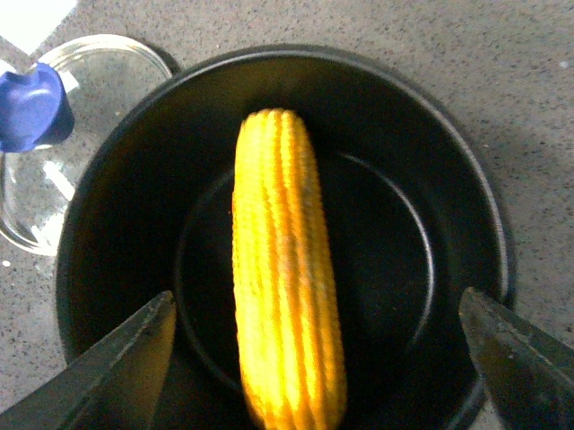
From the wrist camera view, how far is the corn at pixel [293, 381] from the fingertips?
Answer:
62 millimetres
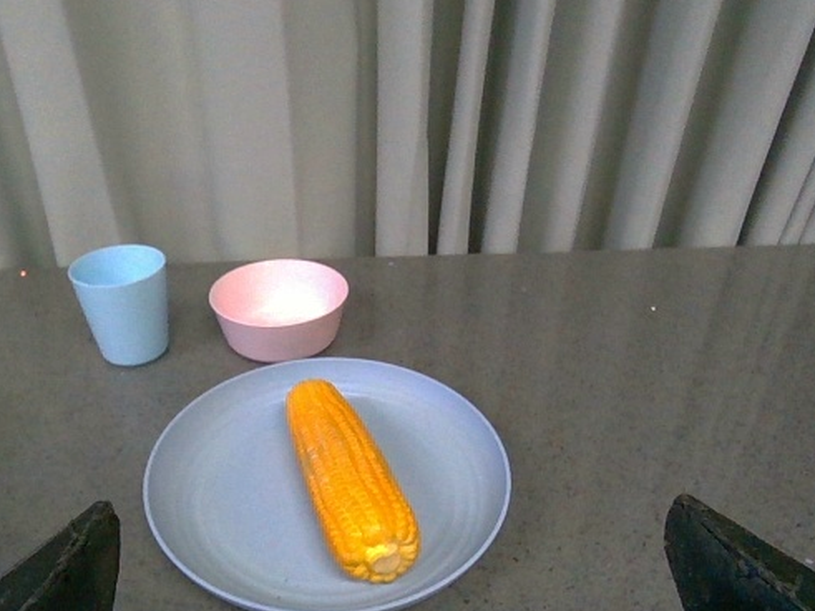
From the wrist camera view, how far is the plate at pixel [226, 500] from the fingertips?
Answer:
329 millimetres
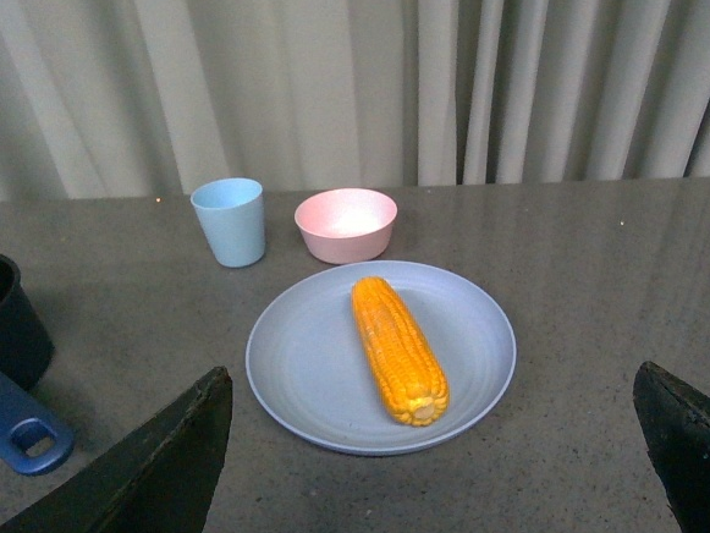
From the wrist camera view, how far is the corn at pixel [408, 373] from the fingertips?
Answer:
255 millimetres
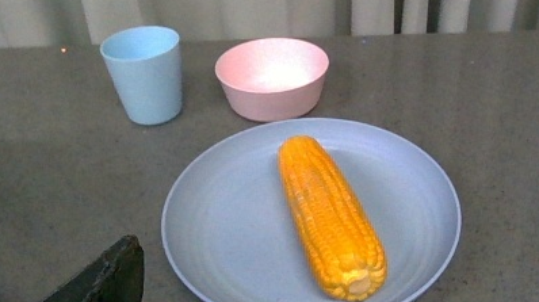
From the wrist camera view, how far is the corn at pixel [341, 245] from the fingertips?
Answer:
255 millimetres
